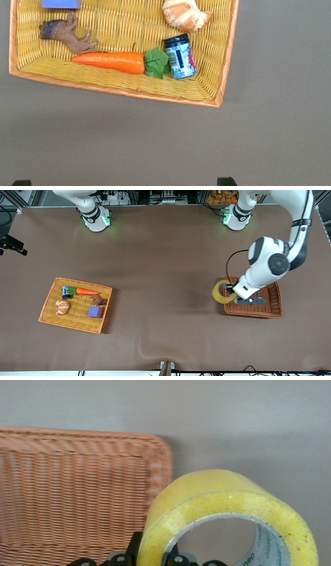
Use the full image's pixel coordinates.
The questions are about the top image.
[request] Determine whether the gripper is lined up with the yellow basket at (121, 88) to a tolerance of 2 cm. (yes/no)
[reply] No.
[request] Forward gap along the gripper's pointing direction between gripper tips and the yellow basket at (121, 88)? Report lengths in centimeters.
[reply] 41.1 cm more.
